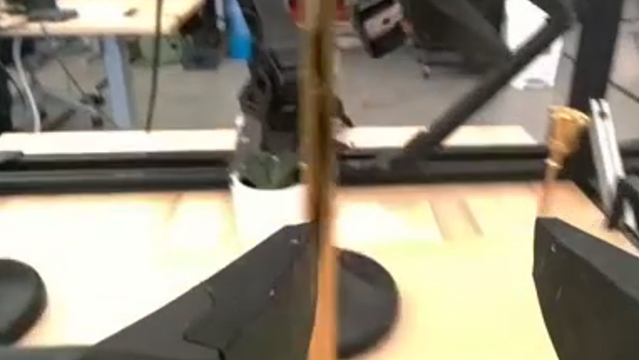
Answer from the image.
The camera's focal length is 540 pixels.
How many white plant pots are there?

Just one

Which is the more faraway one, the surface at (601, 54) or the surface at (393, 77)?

the surface at (393, 77)

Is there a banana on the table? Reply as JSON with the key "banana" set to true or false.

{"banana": false}

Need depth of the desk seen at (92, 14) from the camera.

roughly 1.90 metres

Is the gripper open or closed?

The gripper is open.

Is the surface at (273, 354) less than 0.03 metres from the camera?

no

